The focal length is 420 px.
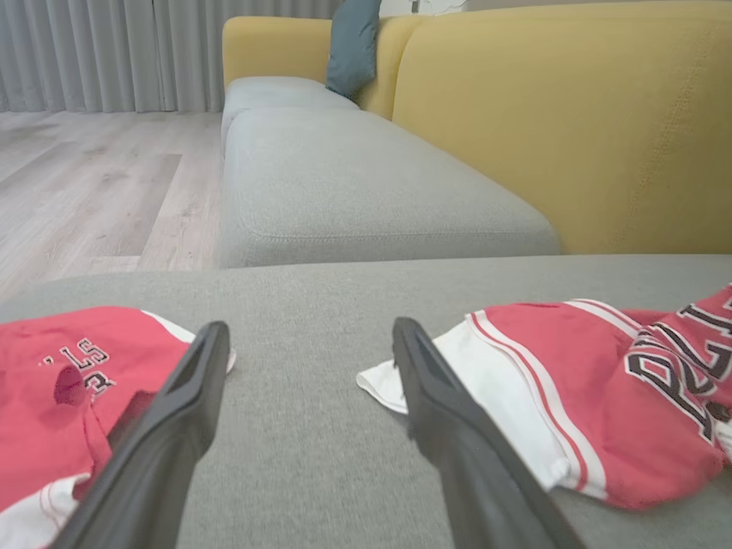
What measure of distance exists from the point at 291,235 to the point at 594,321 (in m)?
0.411

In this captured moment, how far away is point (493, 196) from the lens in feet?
2.638

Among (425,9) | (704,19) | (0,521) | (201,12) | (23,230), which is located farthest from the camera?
(201,12)

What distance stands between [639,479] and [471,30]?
1182 millimetres

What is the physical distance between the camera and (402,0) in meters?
2.344

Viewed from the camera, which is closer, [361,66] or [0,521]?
[0,521]

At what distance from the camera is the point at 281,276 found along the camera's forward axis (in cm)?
43.2

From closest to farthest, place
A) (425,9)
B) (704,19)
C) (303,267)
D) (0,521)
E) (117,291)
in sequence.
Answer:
1. (0,521)
2. (117,291)
3. (303,267)
4. (704,19)
5. (425,9)

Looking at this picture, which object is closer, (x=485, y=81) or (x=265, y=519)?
(x=265, y=519)

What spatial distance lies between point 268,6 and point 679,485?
383.7 centimetres

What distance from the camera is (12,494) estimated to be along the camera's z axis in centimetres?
18.4

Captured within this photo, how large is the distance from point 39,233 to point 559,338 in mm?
1522

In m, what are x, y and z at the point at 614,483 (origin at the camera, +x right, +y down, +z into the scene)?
(0.131, 0.111, 0.231)

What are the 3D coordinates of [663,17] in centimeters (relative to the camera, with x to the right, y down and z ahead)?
(43.8, -38.0, 67.5)

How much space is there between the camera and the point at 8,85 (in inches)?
114.33

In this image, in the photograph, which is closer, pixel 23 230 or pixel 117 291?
pixel 117 291

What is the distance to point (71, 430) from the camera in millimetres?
212

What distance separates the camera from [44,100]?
3.031 meters

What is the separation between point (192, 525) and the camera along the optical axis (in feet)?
0.634

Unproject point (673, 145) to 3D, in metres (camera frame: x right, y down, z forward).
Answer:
(0.438, -0.185, 0.657)

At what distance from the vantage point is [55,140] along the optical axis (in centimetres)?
229.5

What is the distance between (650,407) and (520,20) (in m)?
0.971

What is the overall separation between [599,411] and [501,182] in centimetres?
76.2
